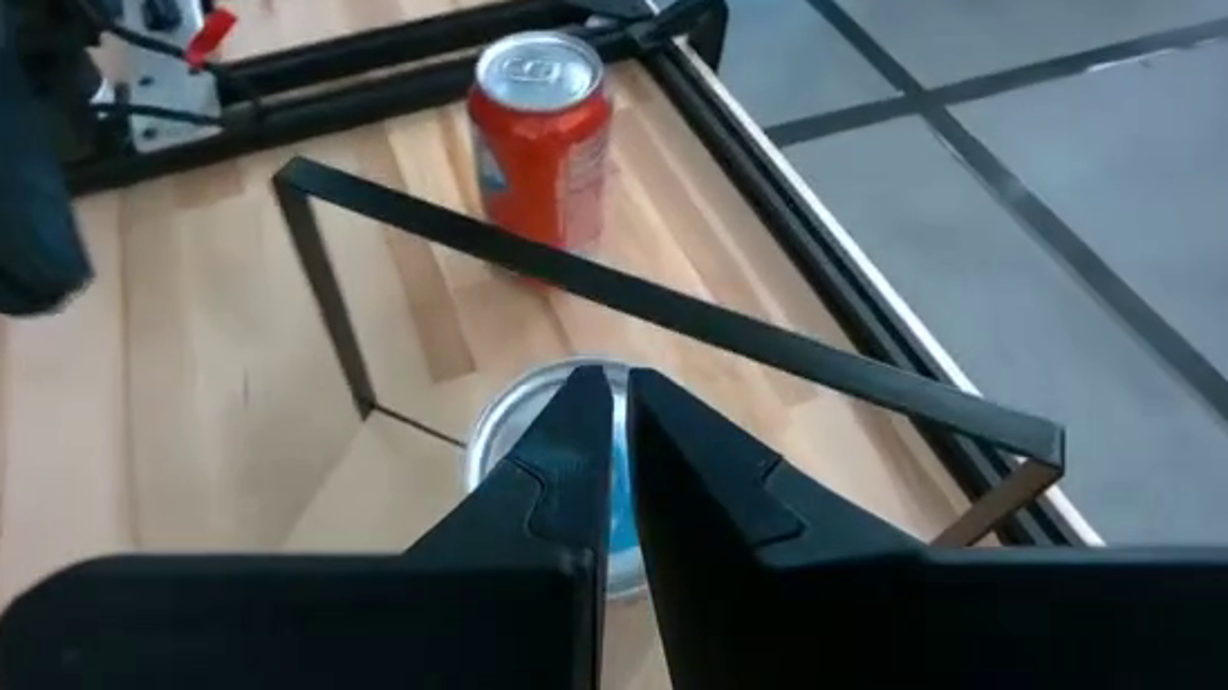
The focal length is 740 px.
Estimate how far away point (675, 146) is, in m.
0.468
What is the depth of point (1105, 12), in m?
2.045
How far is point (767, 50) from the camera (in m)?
1.957
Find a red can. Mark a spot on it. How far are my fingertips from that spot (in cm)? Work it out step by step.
Where the fingertips would meet: pixel (630, 410), depth: about 10.9 cm
Red can: pixel (538, 106), depth: about 31.0 cm
Forward = object depth - fingertip depth = 31.0 - 10.9 = 20.1 cm
Right of the fingertips: about -1.9 cm
Down from the fingertips: about -9.4 cm
Total distance = sqrt(forward^2 + right^2 + down^2) = sqrt(20.1^2 + (-1.9)^2 + (-9.4)^2) = 22.3 cm
